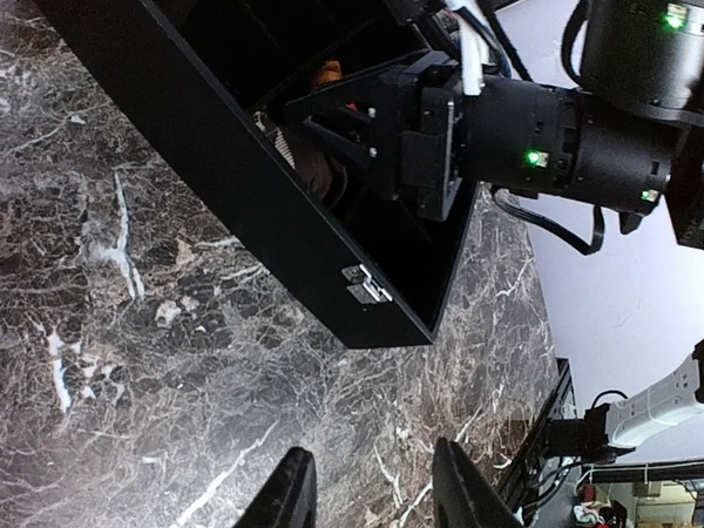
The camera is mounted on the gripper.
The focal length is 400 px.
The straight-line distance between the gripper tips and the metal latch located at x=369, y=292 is 0.130 meters.
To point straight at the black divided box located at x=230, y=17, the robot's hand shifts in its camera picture up.
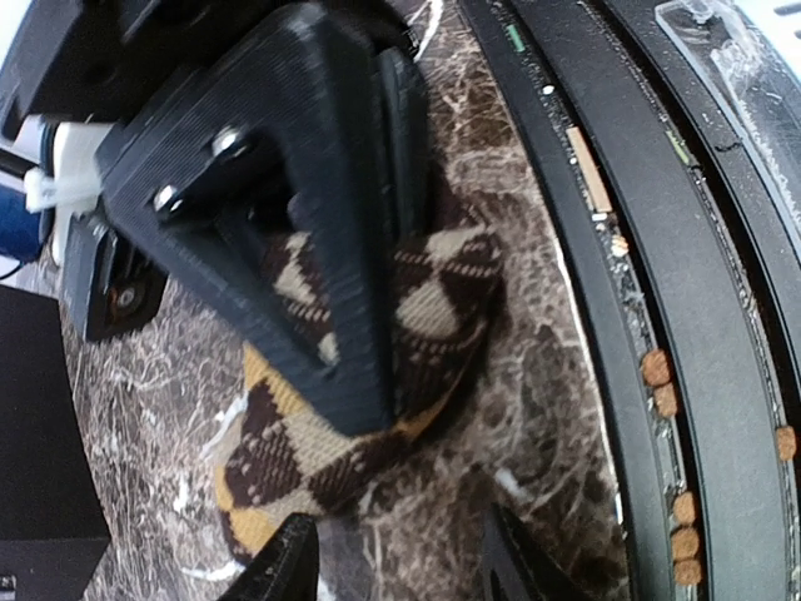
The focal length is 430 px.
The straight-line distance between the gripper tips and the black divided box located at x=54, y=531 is 0.217 meters.
